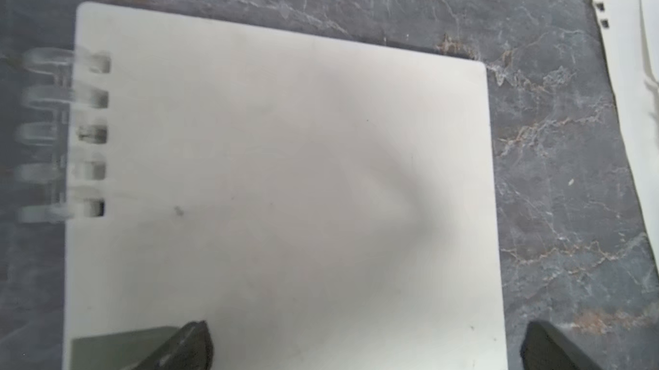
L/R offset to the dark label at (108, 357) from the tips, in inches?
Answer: About 2.8 in to the left.
